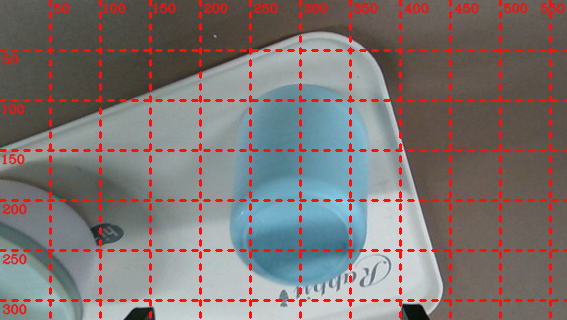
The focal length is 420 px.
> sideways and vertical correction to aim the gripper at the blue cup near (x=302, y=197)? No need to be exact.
right 0 inches and up 2 inches
